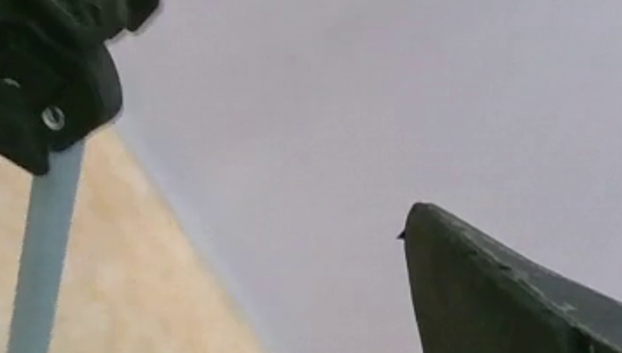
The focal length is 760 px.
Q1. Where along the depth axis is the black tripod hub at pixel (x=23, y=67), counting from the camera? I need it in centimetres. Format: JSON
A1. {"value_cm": 18.2}

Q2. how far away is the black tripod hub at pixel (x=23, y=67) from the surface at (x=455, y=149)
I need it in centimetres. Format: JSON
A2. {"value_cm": 51.5}

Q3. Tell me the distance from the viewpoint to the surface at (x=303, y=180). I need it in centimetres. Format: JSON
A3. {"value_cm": 69.9}

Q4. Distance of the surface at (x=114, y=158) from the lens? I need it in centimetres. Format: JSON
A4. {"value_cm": 66.7}

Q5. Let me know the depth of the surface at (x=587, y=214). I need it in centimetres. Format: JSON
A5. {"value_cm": 64.6}

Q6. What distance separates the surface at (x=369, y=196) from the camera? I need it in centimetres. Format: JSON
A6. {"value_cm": 68.7}

